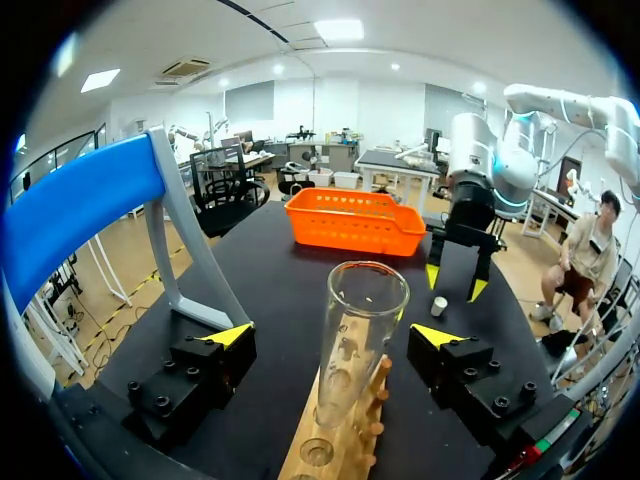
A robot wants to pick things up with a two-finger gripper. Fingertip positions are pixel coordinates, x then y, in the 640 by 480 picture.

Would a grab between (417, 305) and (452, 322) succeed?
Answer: Yes

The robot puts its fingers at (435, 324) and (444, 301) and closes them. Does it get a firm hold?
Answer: Yes

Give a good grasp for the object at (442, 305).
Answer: [[425, 305], [447, 316]]

